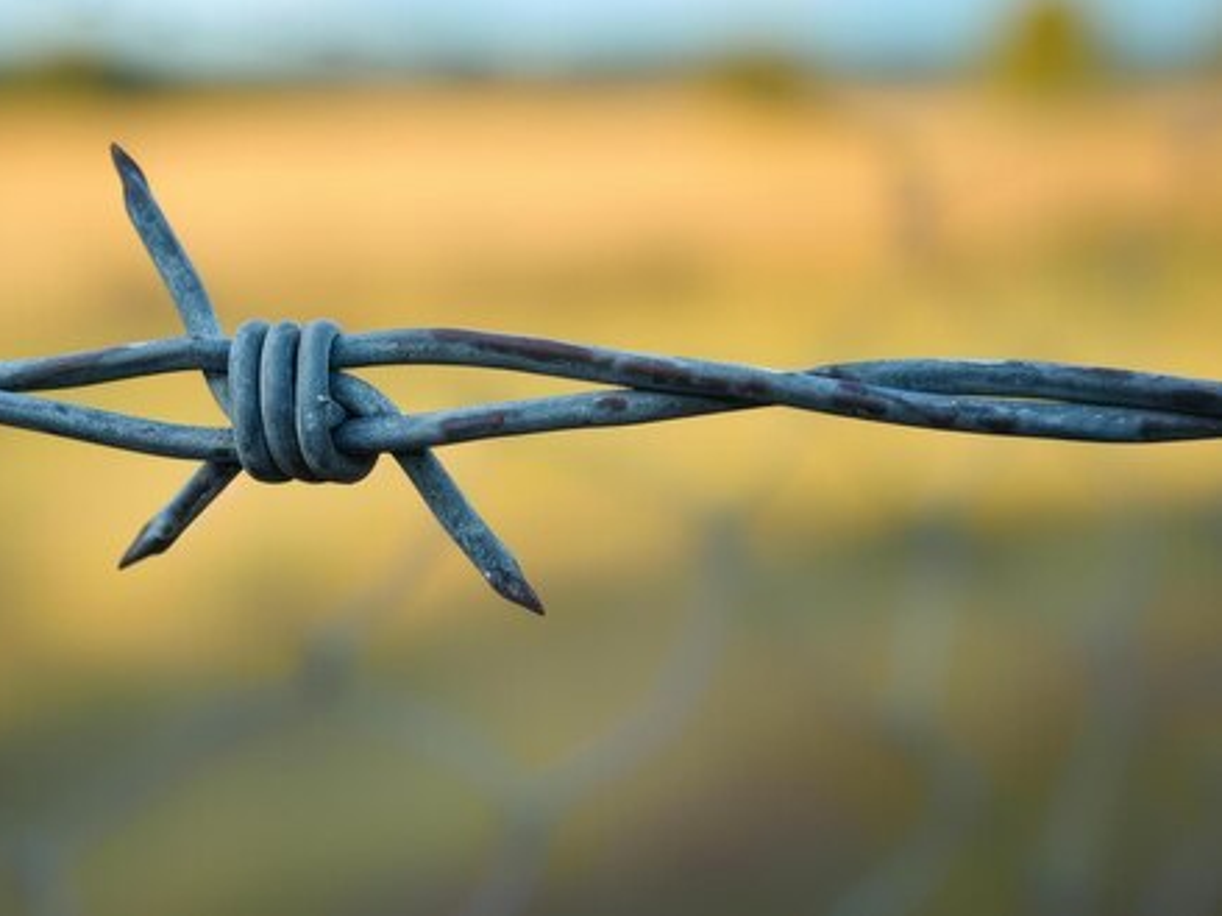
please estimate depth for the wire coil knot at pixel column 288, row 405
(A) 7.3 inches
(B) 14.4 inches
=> (A)
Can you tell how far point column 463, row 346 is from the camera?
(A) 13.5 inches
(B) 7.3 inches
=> (B)
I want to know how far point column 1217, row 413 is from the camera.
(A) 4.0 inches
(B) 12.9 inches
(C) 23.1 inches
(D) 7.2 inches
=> (D)
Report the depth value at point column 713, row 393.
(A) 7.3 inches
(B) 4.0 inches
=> (A)
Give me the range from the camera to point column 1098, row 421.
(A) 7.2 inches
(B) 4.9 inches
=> (A)
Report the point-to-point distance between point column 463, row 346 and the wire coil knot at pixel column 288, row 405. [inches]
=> 0.5 inches
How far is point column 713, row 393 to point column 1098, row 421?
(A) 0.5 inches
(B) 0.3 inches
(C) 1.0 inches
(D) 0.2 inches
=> (C)
